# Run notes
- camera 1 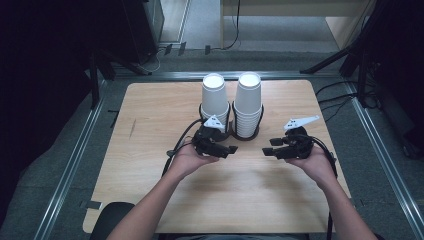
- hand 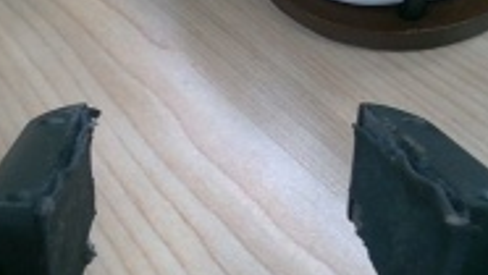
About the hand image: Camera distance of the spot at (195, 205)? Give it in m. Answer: 0.184 m
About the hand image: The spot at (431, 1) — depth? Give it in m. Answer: 0.187 m
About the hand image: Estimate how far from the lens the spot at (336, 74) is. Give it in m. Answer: 0.196 m
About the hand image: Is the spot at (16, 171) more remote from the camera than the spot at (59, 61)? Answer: no
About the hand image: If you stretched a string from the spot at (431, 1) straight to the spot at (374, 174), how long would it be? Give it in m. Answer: 0.111 m
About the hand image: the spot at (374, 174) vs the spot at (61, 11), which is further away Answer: the spot at (61, 11)
